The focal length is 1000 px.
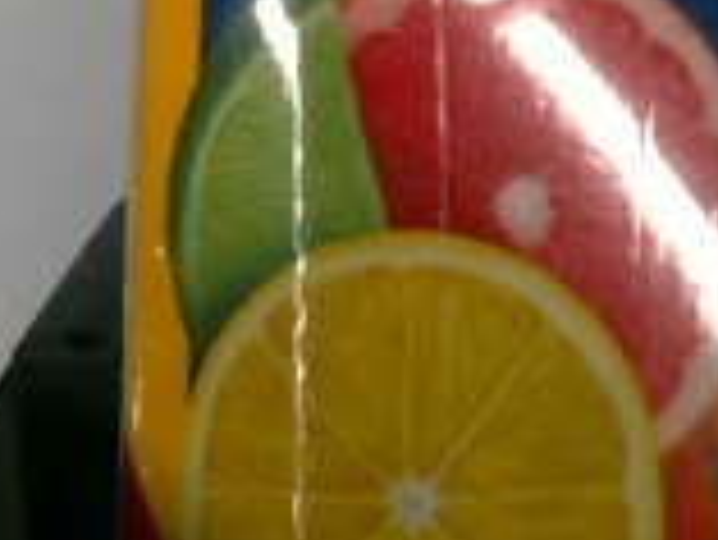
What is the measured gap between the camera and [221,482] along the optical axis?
0.068 m

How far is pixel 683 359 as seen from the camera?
67 mm

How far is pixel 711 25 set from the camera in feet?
0.231

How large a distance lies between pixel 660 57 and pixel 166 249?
3.8 centimetres

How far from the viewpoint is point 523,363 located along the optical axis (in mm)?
67

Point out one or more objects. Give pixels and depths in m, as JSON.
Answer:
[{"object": "plastic wrap box", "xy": [537, 194], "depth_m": 0.069}]

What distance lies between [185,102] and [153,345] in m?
0.017

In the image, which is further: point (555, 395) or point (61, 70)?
point (61, 70)

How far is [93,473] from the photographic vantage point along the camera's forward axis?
76 millimetres

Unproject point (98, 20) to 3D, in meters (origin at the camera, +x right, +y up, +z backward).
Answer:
(-0.052, 0.050, -0.195)

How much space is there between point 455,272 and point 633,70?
0.064 feet

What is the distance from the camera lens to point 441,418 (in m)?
0.067

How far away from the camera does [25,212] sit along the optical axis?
7.65 inches

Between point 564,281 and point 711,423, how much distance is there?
1.3cm

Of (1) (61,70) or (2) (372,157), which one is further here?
(1) (61,70)

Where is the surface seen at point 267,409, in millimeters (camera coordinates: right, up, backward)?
(-6, -9, -68)

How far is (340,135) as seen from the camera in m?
0.070
